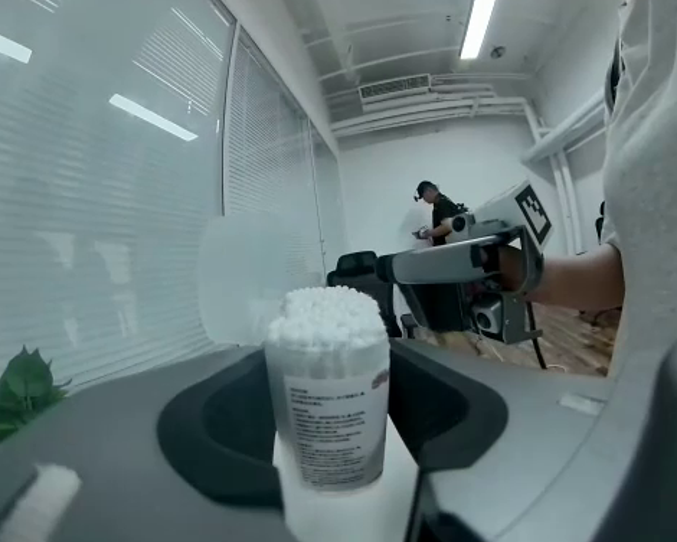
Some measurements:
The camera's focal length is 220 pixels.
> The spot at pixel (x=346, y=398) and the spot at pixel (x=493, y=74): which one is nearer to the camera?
The spot at pixel (x=346, y=398) is nearer.
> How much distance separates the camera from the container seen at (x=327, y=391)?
Around 0.07 m.
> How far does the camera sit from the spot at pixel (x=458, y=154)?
About 2.51 m from the camera.
